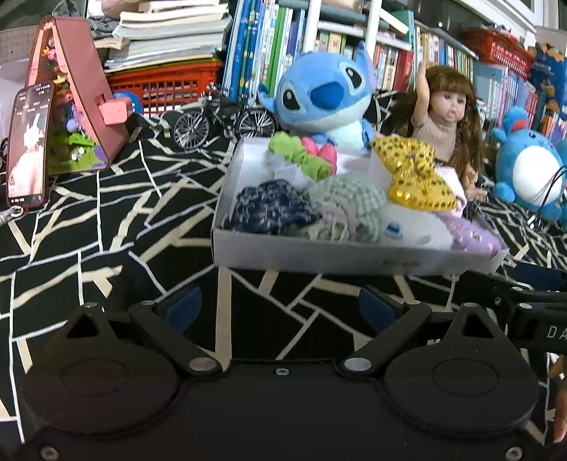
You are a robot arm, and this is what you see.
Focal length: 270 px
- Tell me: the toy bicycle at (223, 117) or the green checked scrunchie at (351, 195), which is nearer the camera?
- the green checked scrunchie
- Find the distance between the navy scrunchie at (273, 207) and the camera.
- 19.6cm
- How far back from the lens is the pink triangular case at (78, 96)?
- 23.9cm
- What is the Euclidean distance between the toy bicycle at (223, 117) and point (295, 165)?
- 20.1cm
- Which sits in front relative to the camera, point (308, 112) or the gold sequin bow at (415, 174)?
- the gold sequin bow at (415, 174)
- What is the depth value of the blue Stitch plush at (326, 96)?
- 32.2cm
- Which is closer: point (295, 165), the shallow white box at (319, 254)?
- the shallow white box at (319, 254)
